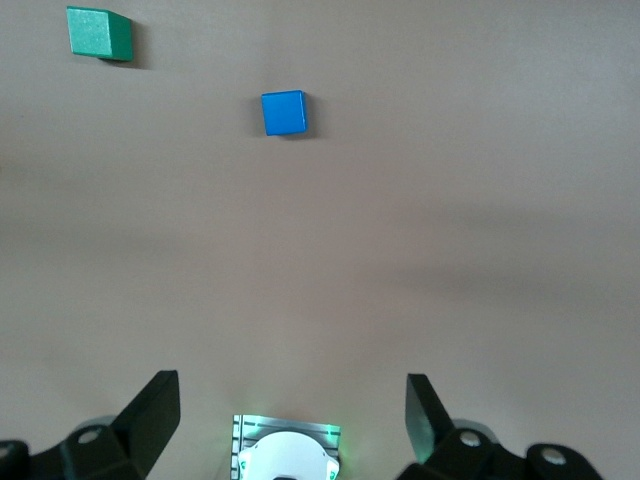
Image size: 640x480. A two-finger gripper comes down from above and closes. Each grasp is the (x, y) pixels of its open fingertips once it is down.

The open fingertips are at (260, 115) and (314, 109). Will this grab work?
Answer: Yes

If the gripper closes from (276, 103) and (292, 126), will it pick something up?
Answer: No

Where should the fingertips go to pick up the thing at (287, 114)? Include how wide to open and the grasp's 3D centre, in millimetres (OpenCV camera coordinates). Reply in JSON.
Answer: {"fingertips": [[259, 116], [315, 109]], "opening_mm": 73, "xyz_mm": [-45, -165, 496]}

